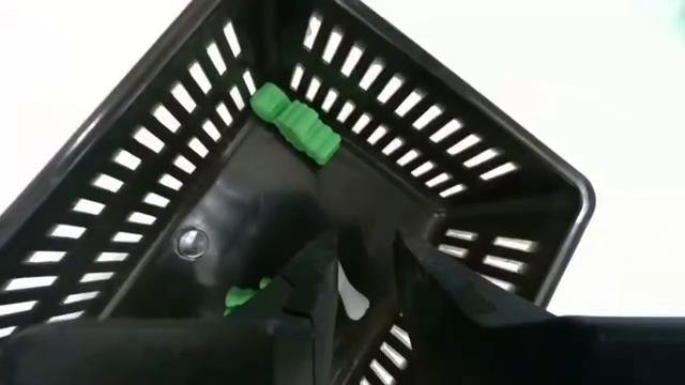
the ribbed green trinket at (297, 124) distance from viewpoint (metres): 0.120
farther from viewpoint the surface at (368, 41) vs the surface at (73, 57): surface at (73, 57)
the surface at (670, 144) camera depth (metres): 0.173
the surface at (272, 316)-the surface at (255, 217) closer to camera: surface at (272, 316)
distance camera to the surface at (148, 44) (metres): 0.126
